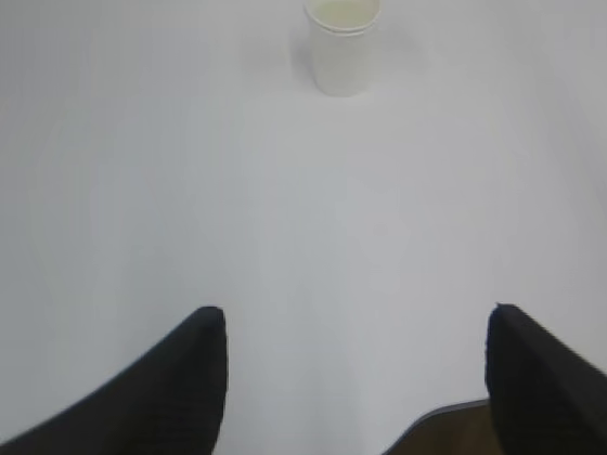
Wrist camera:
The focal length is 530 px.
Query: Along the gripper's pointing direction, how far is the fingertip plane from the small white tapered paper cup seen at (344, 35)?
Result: The small white tapered paper cup seen at (344, 35): 34.9 cm.
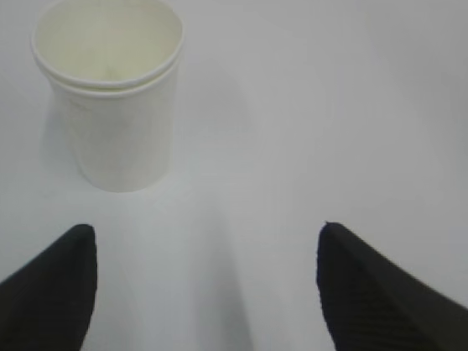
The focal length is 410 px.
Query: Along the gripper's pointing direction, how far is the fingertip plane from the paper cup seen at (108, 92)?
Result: The paper cup seen at (108, 92): 6.2 cm.
